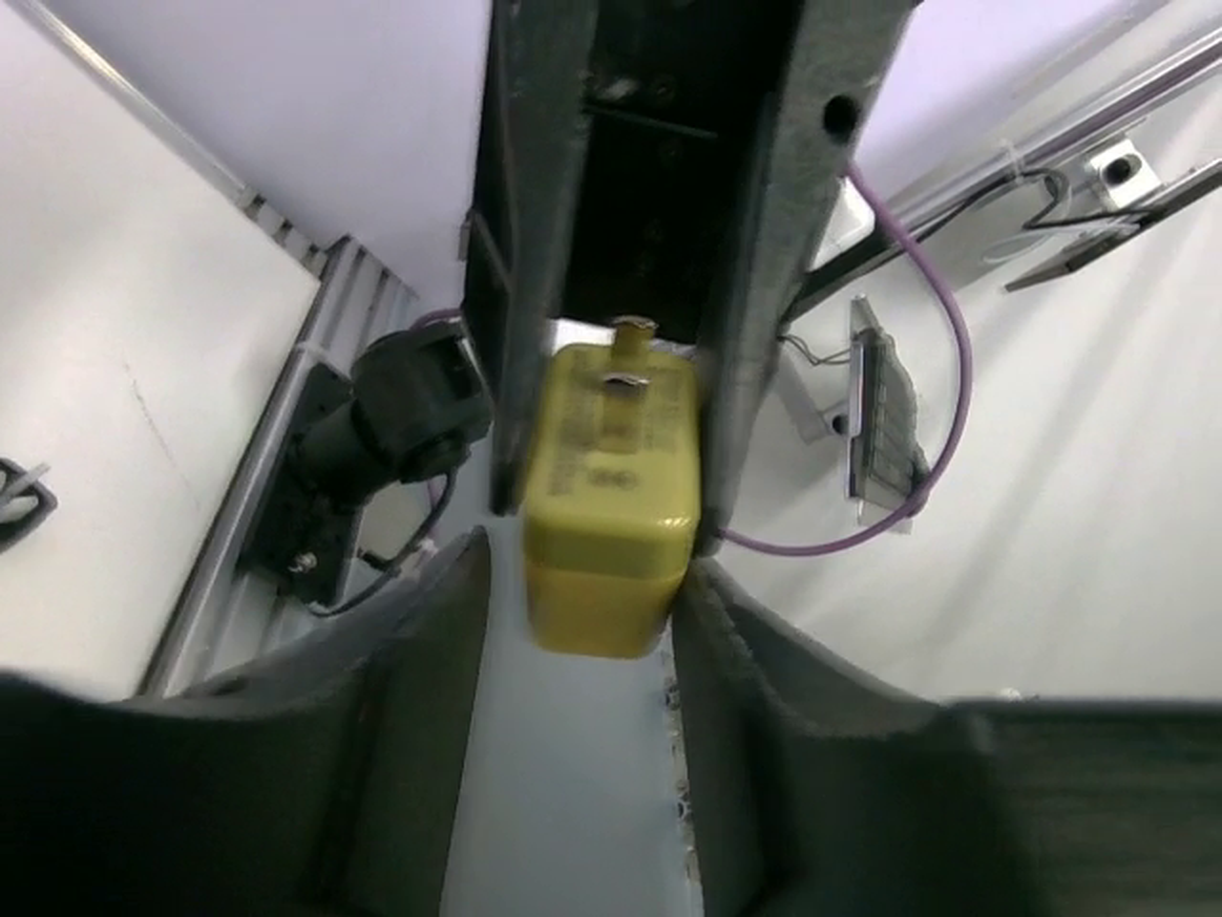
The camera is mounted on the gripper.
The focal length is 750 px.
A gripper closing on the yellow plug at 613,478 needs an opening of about 1.0 inches.
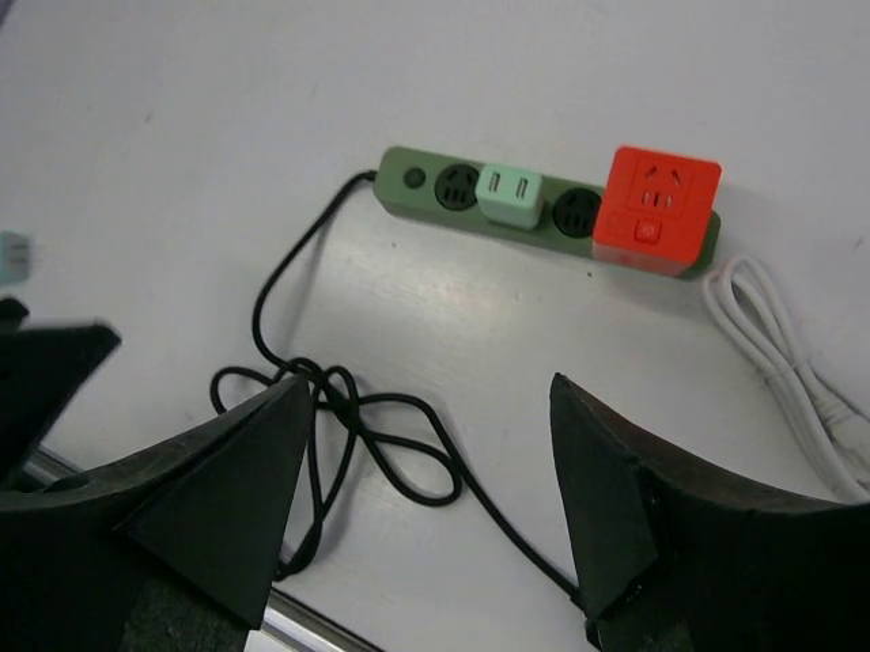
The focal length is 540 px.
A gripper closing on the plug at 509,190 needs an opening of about 1.7 inches.
